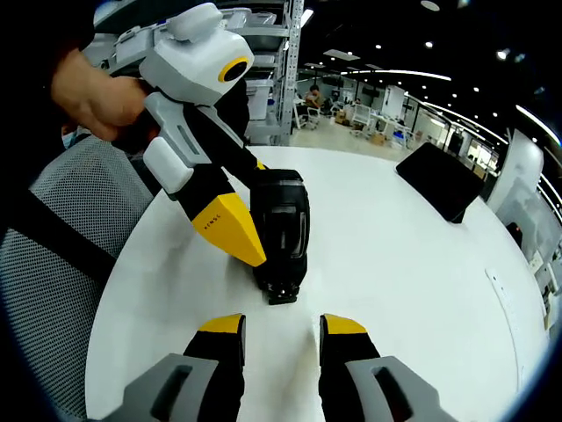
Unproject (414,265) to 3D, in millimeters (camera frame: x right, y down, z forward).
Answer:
(171, 56, 195)

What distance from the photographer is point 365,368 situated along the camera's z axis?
0.05 meters

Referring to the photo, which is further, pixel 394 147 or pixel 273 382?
pixel 394 147

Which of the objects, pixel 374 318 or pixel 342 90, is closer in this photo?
pixel 374 318

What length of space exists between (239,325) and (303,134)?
3538 mm

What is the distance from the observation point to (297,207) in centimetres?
12.8

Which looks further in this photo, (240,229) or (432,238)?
(432,238)

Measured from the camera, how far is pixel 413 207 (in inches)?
12.07

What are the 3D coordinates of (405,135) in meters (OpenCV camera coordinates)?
(2.985, -2.147, 3.485)

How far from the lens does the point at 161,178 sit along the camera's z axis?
0.261 feet

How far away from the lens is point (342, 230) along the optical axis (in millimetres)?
233

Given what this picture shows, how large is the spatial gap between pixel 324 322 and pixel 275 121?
1.07 metres

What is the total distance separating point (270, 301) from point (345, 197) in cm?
21.6

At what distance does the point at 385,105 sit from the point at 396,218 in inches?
228.70

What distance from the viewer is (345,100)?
443.3cm

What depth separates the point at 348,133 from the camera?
12.242ft

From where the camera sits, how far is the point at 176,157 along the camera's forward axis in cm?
8.0

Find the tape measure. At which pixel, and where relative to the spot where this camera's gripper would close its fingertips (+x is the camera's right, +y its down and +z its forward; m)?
[281,232], offset (-0.006, -0.055, 0.006)
